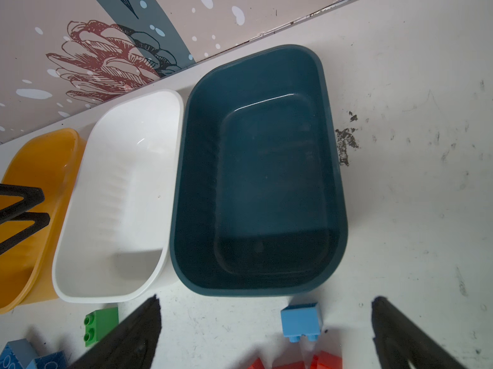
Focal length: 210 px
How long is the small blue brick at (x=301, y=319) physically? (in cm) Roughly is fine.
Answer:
3
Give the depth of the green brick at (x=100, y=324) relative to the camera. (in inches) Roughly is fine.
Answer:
10
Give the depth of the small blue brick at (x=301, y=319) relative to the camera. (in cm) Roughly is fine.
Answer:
18
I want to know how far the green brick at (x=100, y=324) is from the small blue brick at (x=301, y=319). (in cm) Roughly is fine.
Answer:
24
